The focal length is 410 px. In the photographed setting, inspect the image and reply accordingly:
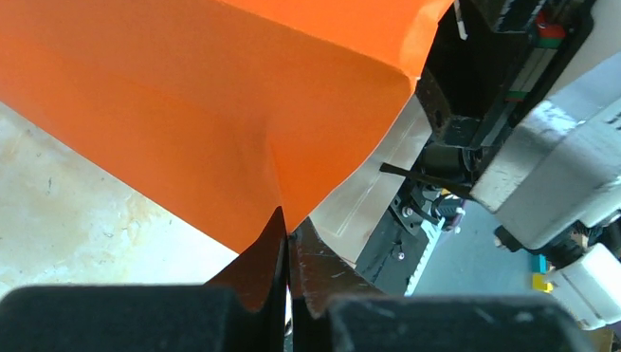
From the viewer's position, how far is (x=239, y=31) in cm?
10.5

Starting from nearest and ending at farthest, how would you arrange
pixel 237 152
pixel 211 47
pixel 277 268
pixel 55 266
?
pixel 277 268
pixel 211 47
pixel 237 152
pixel 55 266

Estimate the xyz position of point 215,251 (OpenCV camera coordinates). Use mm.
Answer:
(-81, 64, 345)

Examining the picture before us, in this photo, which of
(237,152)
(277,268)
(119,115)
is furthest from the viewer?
(119,115)

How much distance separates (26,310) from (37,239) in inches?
10.88

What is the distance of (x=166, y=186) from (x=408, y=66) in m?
0.118

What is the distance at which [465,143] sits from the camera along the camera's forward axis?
0.560 feet

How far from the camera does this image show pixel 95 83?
152mm

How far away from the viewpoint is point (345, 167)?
115 millimetres

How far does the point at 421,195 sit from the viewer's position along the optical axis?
0.534 metres

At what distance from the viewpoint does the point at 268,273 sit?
86 mm

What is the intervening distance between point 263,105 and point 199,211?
0.233 feet

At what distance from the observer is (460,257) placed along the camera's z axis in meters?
0.603

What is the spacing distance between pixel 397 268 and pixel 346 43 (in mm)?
436

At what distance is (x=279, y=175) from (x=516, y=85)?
0.293 feet

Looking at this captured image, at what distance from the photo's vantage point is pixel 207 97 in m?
0.125

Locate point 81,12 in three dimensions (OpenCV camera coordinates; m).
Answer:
(-0.077, -0.054, 0.130)

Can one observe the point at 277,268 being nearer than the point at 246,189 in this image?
Yes

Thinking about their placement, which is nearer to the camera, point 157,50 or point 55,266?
point 157,50

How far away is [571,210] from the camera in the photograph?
0.109 metres

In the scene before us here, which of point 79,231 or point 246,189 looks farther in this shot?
point 79,231

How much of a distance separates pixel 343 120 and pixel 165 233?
0.817 feet

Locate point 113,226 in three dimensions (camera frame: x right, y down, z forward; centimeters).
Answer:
(-14.3, 3.6, 29.0)
